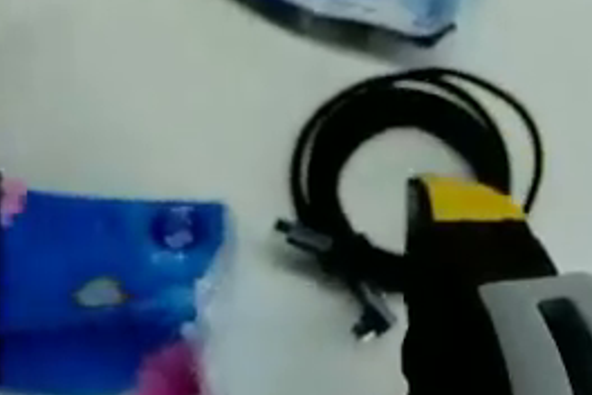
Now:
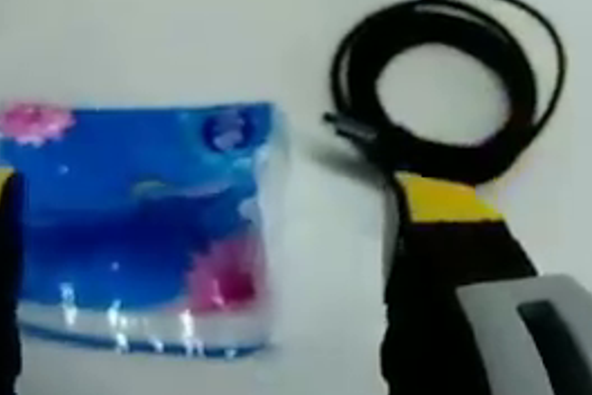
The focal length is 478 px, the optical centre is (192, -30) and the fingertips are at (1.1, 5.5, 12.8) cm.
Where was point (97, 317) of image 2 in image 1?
out of view
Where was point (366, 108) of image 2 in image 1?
[325, 212]
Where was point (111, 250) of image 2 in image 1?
[61, 346]
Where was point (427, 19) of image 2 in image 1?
[399, 97]
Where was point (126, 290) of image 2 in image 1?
[76, 387]
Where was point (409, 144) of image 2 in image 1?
[368, 254]
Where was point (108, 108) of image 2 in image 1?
[62, 194]
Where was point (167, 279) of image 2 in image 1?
[115, 378]
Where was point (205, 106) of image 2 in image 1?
[156, 201]
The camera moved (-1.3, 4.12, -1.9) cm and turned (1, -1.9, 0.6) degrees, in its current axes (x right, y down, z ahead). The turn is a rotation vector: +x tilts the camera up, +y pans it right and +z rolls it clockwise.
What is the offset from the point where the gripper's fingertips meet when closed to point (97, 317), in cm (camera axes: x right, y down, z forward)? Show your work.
Match in image 1: out of view, so can't triangulate
Depth ≈ 13.4 cm
Right of the camera ≈ -3.4 cm
Down from the camera ≈ 12.3 cm
Offset = (right, down, depth) - fingertips = (-3.4, 12.3, 13.4) - (1.1, 5.5, 12.8) = (-4.5, 6.8, 0.6) cm
Between the fingers? no
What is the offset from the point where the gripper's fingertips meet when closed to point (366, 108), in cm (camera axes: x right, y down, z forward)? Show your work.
Match in image 1: (325, 212)
Lens distortion: too large to triangulate
Depth ≈ 18.9 cm
Right of the camera ≈ 7.5 cm
Down from the camera ≈ 5.9 cm
Offset = (right, down, depth) - fingertips = (7.5, 5.9, 18.9) - (1.1, 5.5, 12.8) = (6.4, 0.4, 6.1) cm
Between the fingers? no
